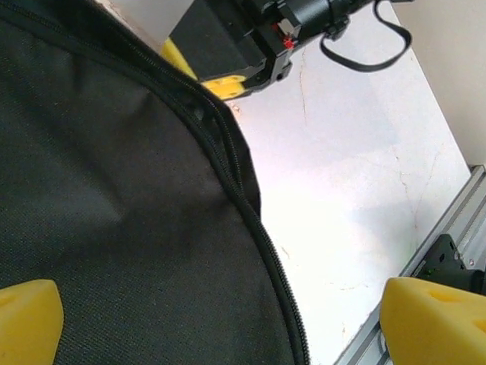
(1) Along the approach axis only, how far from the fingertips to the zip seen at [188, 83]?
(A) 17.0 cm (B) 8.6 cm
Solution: (A) 17.0 cm
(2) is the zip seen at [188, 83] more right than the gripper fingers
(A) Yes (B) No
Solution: (B) No
